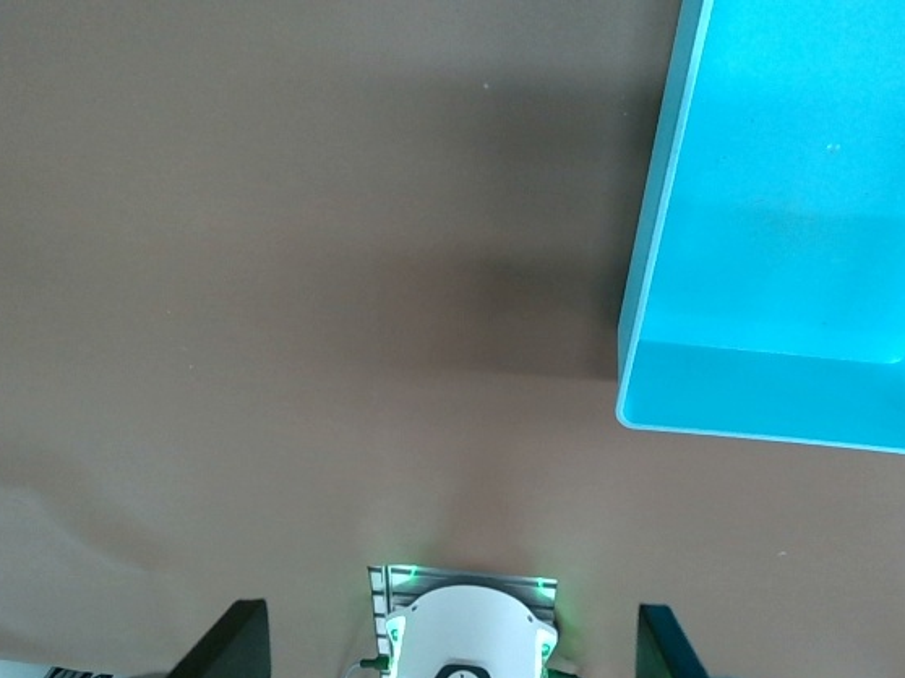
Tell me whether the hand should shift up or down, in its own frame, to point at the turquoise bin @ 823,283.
up

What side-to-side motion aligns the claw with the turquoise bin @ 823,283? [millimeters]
right 242 mm

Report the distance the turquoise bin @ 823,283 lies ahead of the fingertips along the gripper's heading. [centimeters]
28.9 cm

